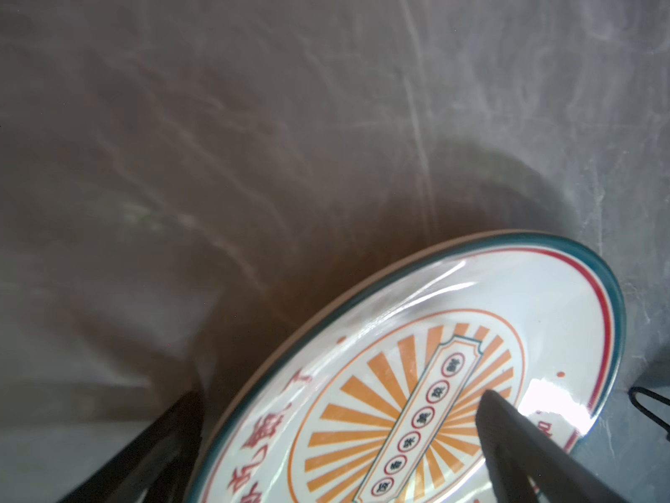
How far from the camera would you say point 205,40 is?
0.210 ft

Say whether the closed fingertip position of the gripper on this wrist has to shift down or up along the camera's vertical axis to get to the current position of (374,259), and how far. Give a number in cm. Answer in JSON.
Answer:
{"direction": "up", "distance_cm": 4.6}

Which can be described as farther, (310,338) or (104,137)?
(310,338)

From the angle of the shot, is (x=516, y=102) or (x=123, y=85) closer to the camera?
(x=123, y=85)

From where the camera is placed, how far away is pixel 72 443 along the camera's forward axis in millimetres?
88

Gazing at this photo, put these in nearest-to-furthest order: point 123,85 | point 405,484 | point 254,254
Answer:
point 123,85, point 254,254, point 405,484

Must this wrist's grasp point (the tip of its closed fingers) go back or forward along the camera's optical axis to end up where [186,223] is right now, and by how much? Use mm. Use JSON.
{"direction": "back", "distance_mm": 19}

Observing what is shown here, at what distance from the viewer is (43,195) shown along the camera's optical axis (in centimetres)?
6.5

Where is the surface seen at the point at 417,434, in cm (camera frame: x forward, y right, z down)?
(13.2, 3.9, 8.0)

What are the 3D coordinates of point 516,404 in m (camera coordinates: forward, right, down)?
(0.147, 0.096, 0.076)

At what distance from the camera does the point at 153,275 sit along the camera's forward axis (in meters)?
0.078

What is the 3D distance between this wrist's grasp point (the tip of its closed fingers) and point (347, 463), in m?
0.045

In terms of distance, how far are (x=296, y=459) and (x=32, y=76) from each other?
0.128 metres

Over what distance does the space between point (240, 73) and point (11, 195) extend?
56 mm

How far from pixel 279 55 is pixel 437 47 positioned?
0.150 feet

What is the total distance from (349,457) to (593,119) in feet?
0.535

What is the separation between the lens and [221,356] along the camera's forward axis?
0.094m

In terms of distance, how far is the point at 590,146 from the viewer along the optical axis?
0.112 meters

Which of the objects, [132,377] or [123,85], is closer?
[123,85]

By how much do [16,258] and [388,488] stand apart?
0.543ft

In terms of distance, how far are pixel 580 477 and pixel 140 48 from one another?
0.132 m

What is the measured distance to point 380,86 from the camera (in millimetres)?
79

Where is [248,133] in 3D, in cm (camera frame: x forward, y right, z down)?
(7.3, -2.2, -2.9)

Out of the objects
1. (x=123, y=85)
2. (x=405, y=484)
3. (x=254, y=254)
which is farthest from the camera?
(x=405, y=484)

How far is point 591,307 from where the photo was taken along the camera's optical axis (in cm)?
12.7

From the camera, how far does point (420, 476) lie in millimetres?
146

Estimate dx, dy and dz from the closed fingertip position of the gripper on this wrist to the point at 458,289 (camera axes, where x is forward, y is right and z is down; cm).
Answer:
(0.6, 4.3, -3.6)
